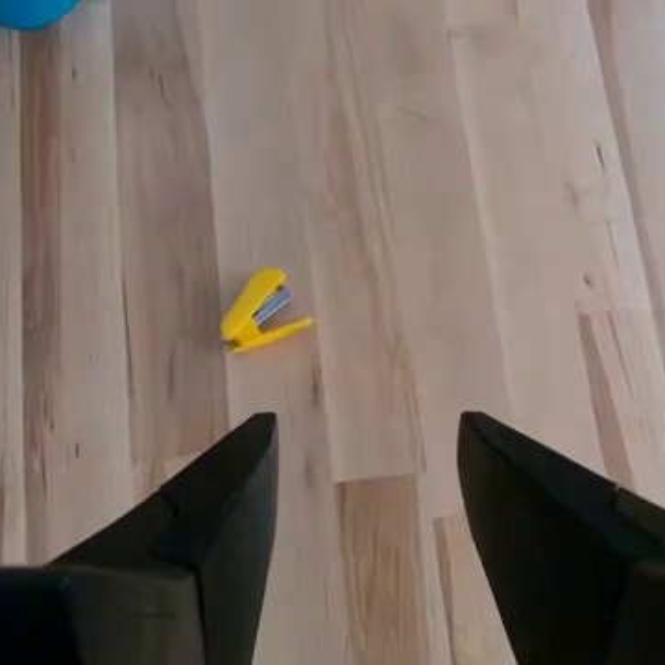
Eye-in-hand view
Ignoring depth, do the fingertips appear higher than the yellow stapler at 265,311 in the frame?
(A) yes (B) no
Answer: (B) no
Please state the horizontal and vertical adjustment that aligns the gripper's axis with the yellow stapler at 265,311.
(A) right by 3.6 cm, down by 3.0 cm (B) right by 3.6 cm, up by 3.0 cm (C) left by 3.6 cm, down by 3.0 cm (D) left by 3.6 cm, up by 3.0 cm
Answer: (C) left by 3.6 cm, down by 3.0 cm
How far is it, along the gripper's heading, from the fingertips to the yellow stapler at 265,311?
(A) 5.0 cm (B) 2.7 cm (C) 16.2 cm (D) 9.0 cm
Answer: (C) 16.2 cm
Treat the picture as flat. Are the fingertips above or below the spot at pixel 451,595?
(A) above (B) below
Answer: (A) above
